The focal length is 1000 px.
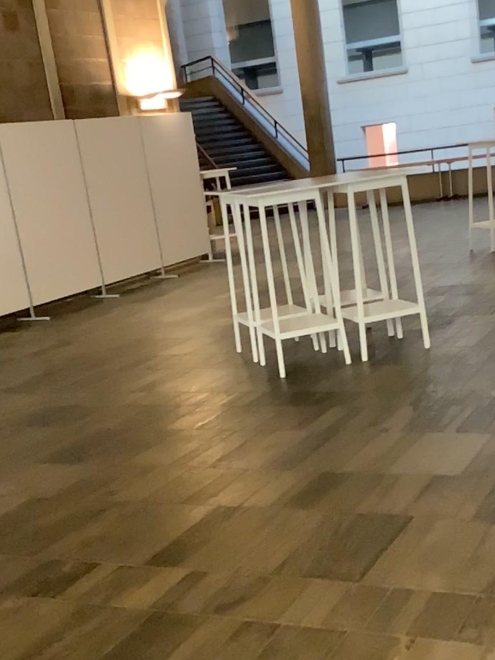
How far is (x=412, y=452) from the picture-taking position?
14.9ft

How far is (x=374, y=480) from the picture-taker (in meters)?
4.24

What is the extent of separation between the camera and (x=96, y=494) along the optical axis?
4513 mm

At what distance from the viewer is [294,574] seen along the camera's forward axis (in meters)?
3.43

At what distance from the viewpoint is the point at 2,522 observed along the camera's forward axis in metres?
4.32

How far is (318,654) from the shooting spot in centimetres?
287

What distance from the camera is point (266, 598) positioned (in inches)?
129
